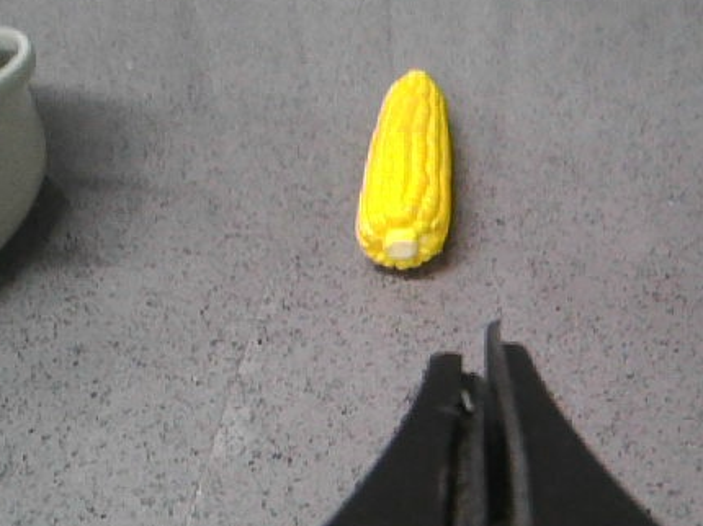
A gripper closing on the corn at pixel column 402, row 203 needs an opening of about 4.8 cm.
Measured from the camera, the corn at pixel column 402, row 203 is 41.5 cm away.
